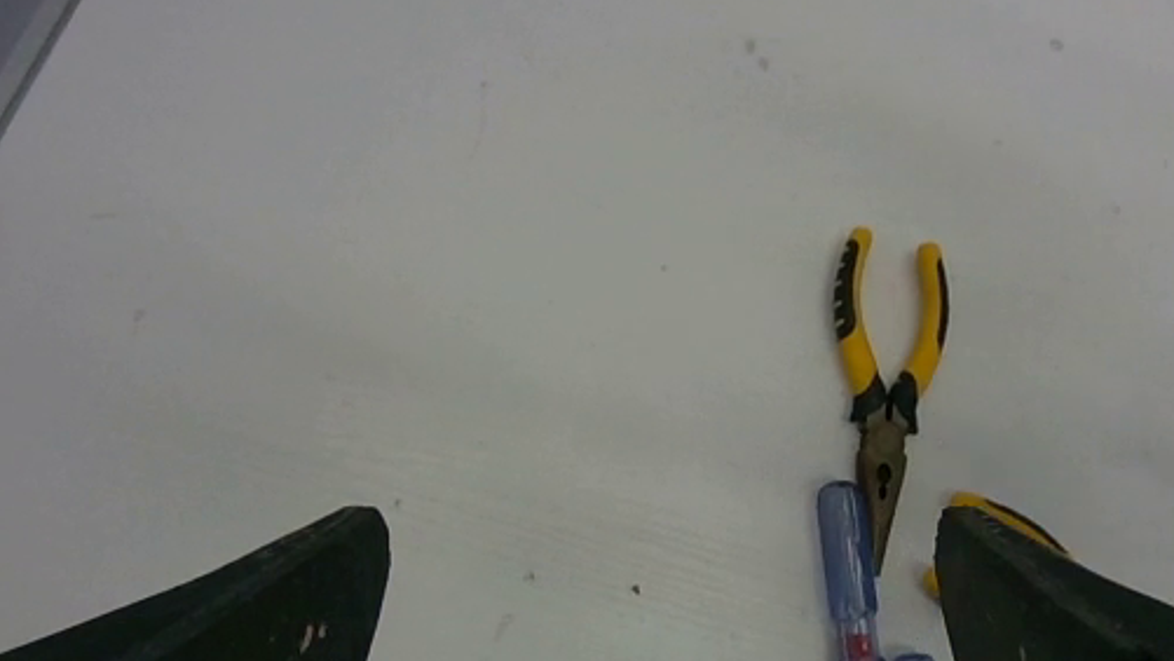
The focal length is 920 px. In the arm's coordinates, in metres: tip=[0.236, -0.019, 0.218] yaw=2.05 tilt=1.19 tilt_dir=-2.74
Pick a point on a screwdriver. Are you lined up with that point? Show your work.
Screwdriver: at (842, 505)
Going straight down, the gripper lands at: (575, 630)
Error right in the image ≈ 0.111 m
Error up in the image ≈ 0.053 m
Image right, in the arm's axes = (cos(yaw), sin(yaw)) = (cos(2.05), sin(2.05)) = (-0.461, 0.887)
Image up, in the arm's axes = (-sin(yaw), cos(yaw)) = (-0.887, -0.461)
Move = error right × image right + error up × image up = 0.111 × (-0.461, 0.887) + 0.053 × (-0.887, -0.461) = (-0.098, 0.074) m
Target = tip + move = (0.236, -0.019) + (-0.098, 0.074) = (0.138, 0.055) m
Distance to move = √((-0.098)² + 0.074²) = 0.123 m
Lined up (within 0.02 m)? 0.123 ≥ 0.02, so no
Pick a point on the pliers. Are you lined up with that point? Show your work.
Pliers: at (884, 411)
Going straight down, the gripper lands at: (575, 630)
Error right in the image ≈ 0.135 m
Error up in the image ≈ 0.097 m
Image right, in the arm's axes = (cos(yaw), sin(yaw)) = (cos(2.05), sin(2.05)) = (-0.461, 0.887)
Image up, in the arm's axes = (-sin(yaw), cos(yaw)) = (-0.887, -0.461)
Move = error right × image right + error up × image up = 0.135 × (-0.461, 0.887) + 0.097 × (-0.887, -0.461) = (-0.148, 0.075) m
Target = tip + move = (0.236, -0.019) + (-0.148, 0.075) = (0.088, 0.056) m
Distance to move = √((-0.148)² + 0.075²) = 0.166 m
Lined up (within 0.02 m)? 0.166 ≥ 0.02, so no
